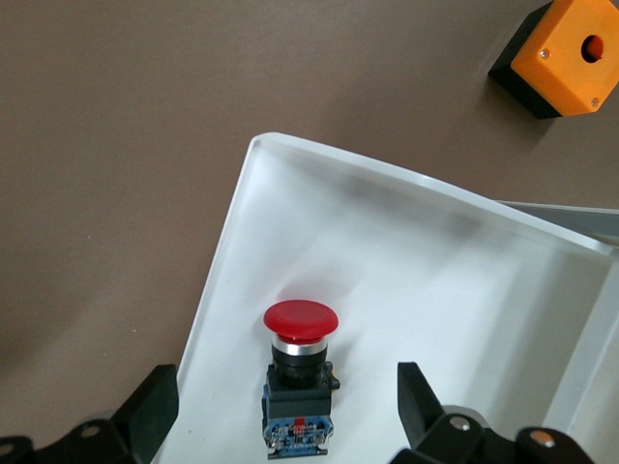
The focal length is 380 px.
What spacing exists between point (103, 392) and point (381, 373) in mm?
281

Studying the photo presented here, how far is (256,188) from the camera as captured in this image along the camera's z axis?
0.630 ft

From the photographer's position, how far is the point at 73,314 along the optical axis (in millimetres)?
338

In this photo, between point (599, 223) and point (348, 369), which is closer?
point (599, 223)

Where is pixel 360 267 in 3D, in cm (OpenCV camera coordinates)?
(2.8, 1.9, 21.5)

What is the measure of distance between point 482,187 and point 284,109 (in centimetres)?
21.4

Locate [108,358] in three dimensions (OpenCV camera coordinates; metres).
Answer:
(-0.191, 0.118, 0.350)

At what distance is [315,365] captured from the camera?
0.189 metres

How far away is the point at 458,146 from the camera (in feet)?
1.214

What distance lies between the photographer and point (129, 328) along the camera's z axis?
1.142 ft

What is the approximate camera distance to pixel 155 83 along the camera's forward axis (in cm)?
31.5

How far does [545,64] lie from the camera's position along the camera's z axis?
304 millimetres

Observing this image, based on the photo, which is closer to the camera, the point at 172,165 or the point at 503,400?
the point at 503,400

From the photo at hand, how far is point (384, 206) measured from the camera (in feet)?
0.679

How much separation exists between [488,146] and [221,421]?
1.124 feet

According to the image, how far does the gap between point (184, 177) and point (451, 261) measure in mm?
235

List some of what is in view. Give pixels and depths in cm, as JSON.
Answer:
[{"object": "button", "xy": [300, 377], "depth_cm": 18.8}]

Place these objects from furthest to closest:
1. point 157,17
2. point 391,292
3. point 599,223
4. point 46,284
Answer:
point 46,284 > point 157,17 > point 391,292 > point 599,223
